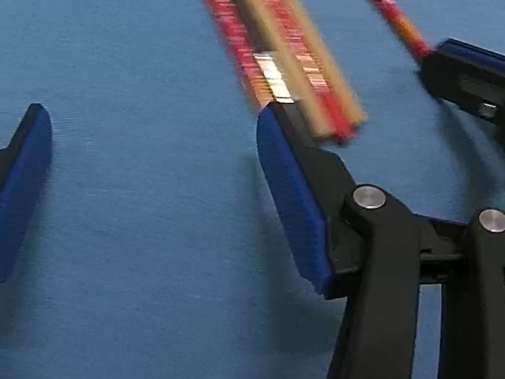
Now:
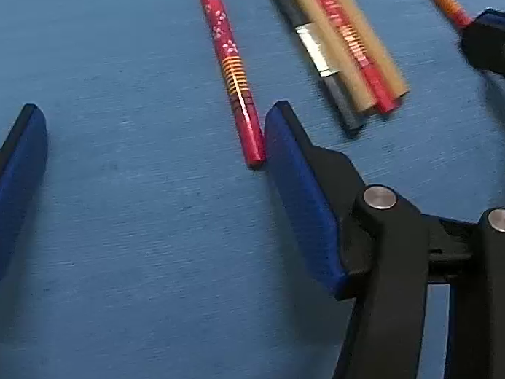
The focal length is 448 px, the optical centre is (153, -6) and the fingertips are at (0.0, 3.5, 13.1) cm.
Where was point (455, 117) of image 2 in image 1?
[410, 146]
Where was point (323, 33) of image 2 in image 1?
[284, 60]
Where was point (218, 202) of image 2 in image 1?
[202, 213]
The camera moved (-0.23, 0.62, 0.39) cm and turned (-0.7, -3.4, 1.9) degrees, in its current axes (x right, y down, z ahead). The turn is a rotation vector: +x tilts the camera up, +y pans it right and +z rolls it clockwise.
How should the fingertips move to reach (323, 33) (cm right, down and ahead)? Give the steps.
Match in image 1: (284, 60)
Lens distortion: small
With the camera's turn undone = (284, 60) rotated by (0.7, 3.4, -1.9) degrees = (315, 51)
Disparity in y = 51 - 33 = 18 px
Pixels from centre = 51 - (-6) = 57 px
Depth = (focal length * move down - pixels from centre * move ahead) / disparity = (448 * 0.62 - 57 * 0.39) / 18 = (277.76 - 22.23) / 18 = 255.53 / 18 = 14.2 cm
Right of the camera ≈ 5.7 cm
Down from the camera ≈ 1.3 cm
Offset = (right, down, depth) - fingertips = (5.7, 1.3, 14.2) - (0.0, 3.5, 13.1) = (5.7, -2.2, 1.1) cm
If I closed now, would that point be between the fingertips? no
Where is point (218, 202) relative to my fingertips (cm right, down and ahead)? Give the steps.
Match in image 1: (202, 213)
Lens distortion: too large to triangulate
Estimated depth ≈ 11.2 cm
Right of the camera ≈ 1.8 cm
Down from the camera ≈ 5.7 cm
Offset = (right, down, depth) - fingertips = (1.8, 5.7, 11.2) - (0.0, 3.5, 13.1) = (1.8, 2.2, -1.9) cm
If I closed now, would that point be between the fingertips? maybe
